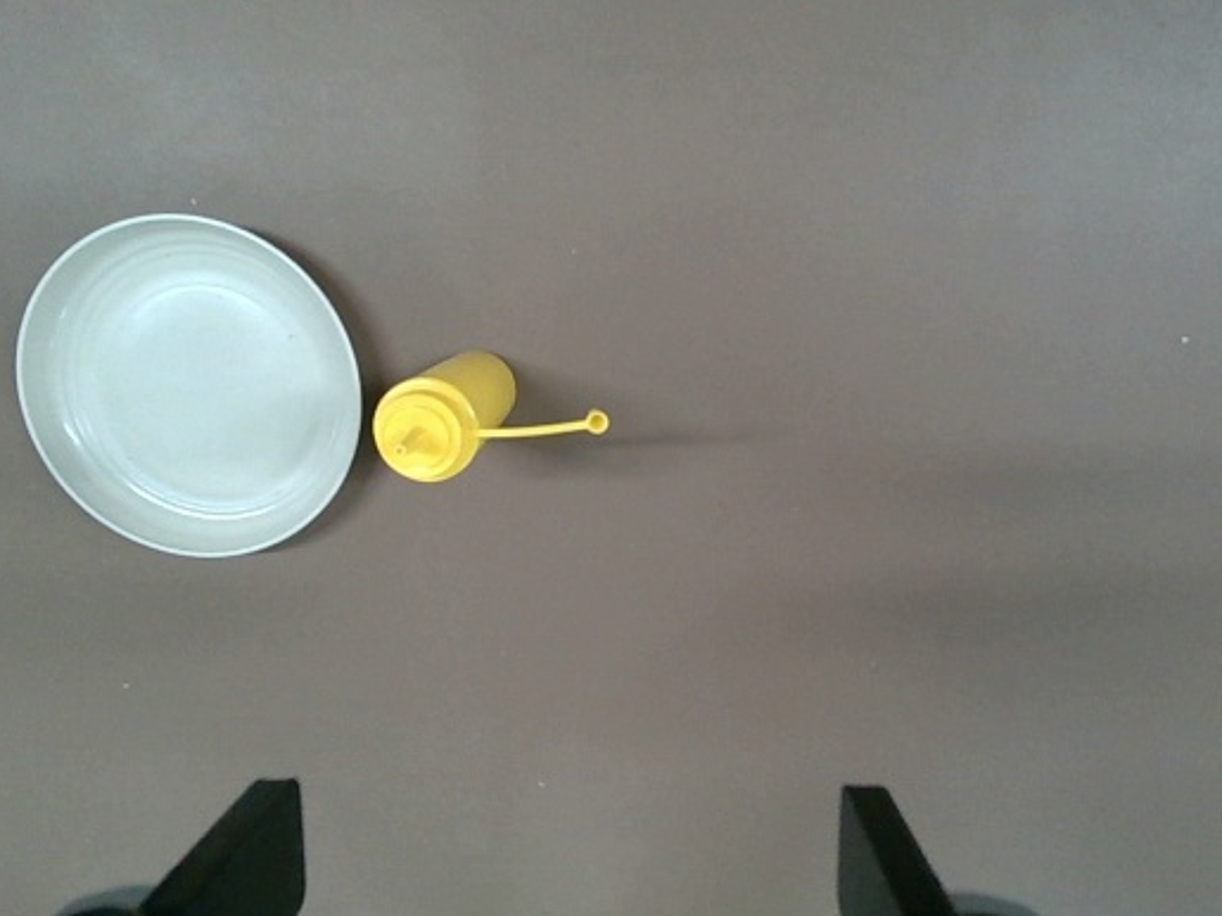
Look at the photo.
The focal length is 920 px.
What's the range from the camera to the beige plate at [188, 383]? A rough figure will do. Spell it out. Answer: fifty-four centimetres
How far is the yellow squeeze bottle at [444, 416] located from the beige plate at [188, 383]? A rough figure will do. Spell it out. Answer: twenty-three centimetres
Set the gripper width for the beige plate at [188, 383]: how wide is it? A rough figure will do. Spell it out. Answer: twenty centimetres
How far away from the viewer does the yellow squeeze bottle at [444, 416] sit? A rough figure will do. Spell it out. Answer: forty centimetres
